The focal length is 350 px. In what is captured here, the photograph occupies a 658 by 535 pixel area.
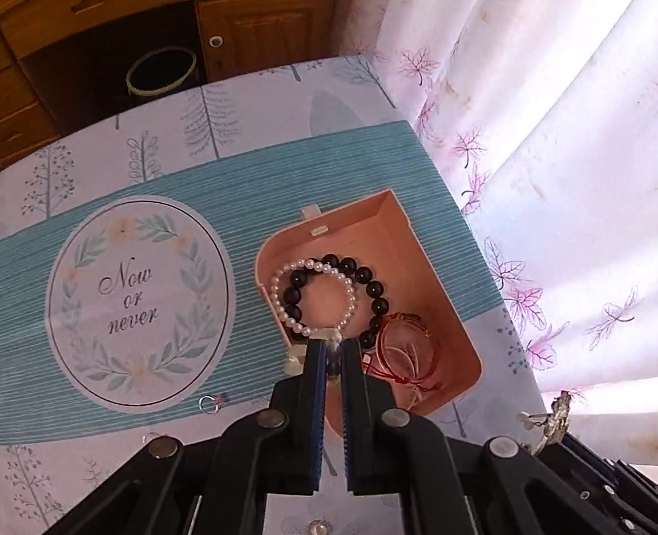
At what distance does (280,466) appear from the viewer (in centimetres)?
7.2

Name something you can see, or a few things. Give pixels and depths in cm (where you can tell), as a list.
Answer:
- table (29, 466)
- white curtain (600, 135): 23.1 cm
- wooden dresser (126, 9): 53.2 cm
- dark waste bin (162, 72): 77.2 cm
- black bead bracelet (371, 289)
- peach jewelry box (394, 232): 31.4 cm

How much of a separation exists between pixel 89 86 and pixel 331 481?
103.1cm

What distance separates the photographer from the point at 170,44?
0.68 metres

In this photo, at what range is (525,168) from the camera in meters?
0.33

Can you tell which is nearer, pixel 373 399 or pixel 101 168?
pixel 373 399

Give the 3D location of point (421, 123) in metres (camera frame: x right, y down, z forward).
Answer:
(0.157, -0.244, 0.546)

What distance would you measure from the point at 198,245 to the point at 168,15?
684 mm

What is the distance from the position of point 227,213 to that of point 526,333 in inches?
18.38

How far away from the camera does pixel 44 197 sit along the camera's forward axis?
0.30 meters

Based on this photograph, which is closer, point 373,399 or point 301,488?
point 301,488

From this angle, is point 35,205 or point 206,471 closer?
point 206,471

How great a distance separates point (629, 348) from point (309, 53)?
977mm

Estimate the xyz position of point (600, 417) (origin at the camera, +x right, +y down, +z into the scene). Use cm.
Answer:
(32.0, 18.4, 29.6)

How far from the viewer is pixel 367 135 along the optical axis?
36.7cm

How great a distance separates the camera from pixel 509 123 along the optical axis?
44.8 centimetres

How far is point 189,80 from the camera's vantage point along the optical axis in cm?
80.1

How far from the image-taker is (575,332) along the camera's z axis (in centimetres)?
35.2
